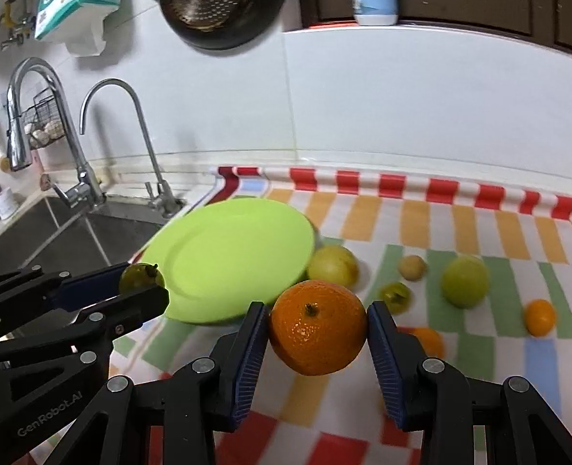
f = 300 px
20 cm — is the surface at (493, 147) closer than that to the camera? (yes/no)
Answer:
No.
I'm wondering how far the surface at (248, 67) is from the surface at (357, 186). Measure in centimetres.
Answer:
Roughly 25.2 cm in a straight line.
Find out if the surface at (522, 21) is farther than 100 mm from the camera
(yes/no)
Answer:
Yes.
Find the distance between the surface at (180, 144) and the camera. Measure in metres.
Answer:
It's 0.550 m away.
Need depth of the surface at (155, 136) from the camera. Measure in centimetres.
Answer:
Around 56.1 cm.
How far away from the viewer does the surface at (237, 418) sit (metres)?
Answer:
The surface at (237, 418) sits about 0.063 m away.
